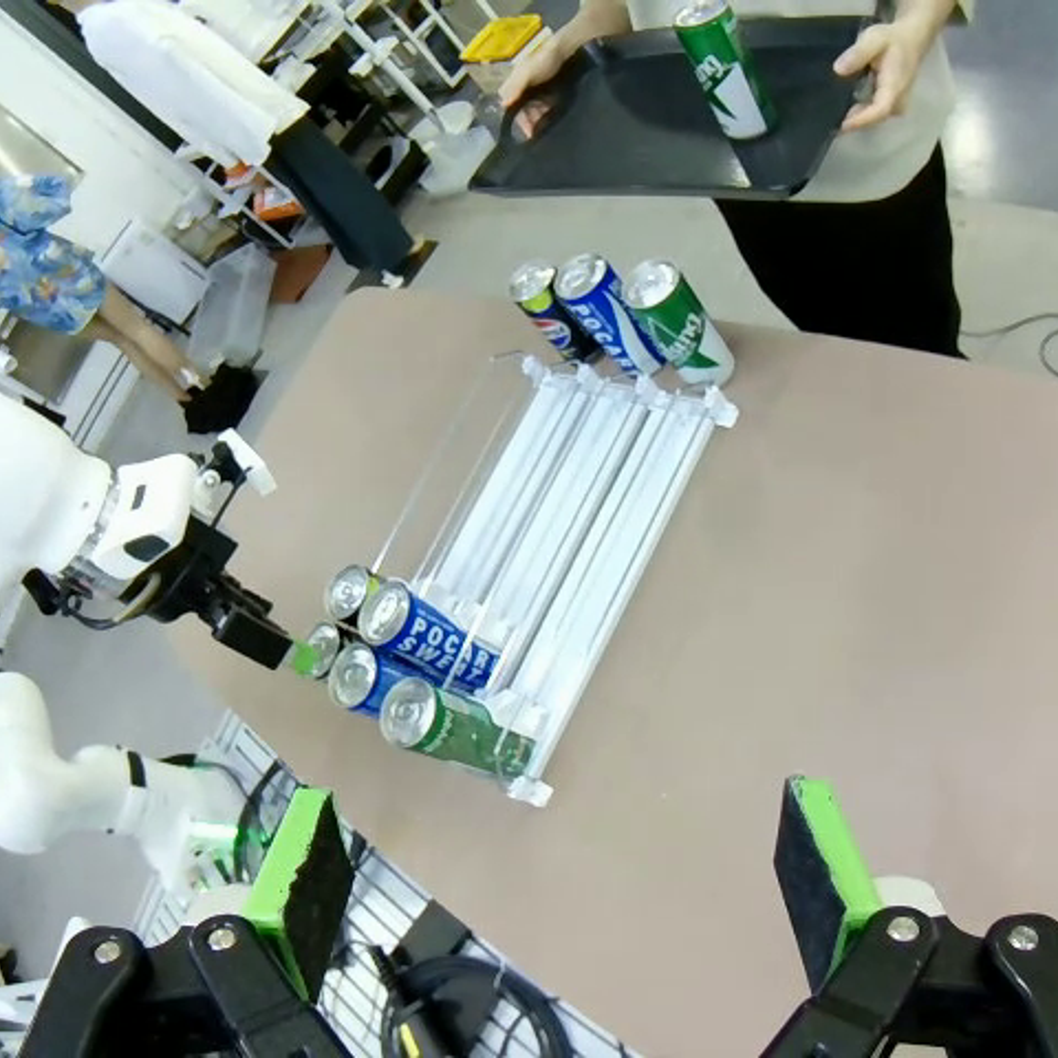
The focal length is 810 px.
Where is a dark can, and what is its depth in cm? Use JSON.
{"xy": [397, 622], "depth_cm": 60.2}
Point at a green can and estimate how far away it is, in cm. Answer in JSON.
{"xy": [741, 120], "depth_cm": 58.7}
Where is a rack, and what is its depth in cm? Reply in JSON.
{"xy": [545, 541], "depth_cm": 73.7}
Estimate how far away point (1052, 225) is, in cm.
152.6
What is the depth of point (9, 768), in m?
0.71
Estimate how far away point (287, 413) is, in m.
1.10
